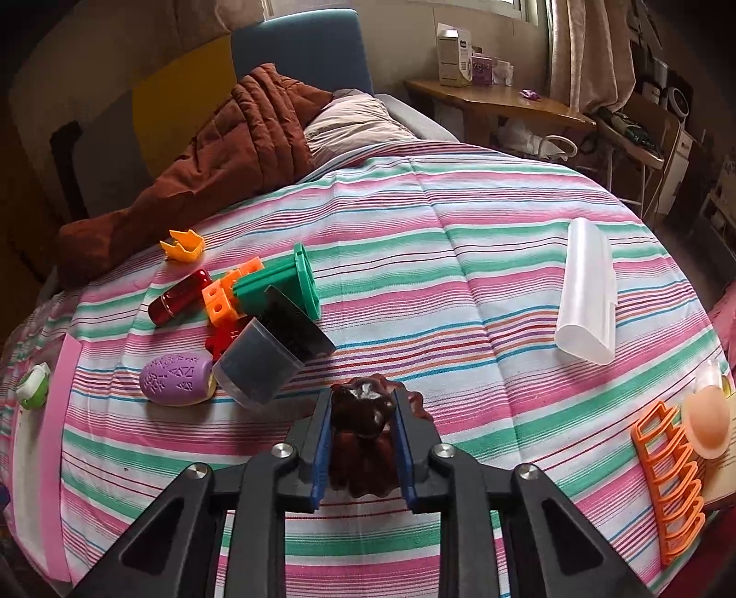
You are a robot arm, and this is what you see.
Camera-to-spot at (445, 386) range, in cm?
16.7 cm.

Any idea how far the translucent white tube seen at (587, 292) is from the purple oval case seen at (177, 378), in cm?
30.2 cm.

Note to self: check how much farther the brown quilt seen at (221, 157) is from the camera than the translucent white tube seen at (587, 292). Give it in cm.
15.3 cm.

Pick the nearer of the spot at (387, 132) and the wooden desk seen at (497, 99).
The spot at (387, 132).

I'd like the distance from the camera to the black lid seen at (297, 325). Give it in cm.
15.1 cm.

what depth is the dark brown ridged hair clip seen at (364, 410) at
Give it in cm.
11.1 cm.

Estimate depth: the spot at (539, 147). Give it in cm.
57.1 cm.

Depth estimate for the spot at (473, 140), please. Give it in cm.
61.4 cm.

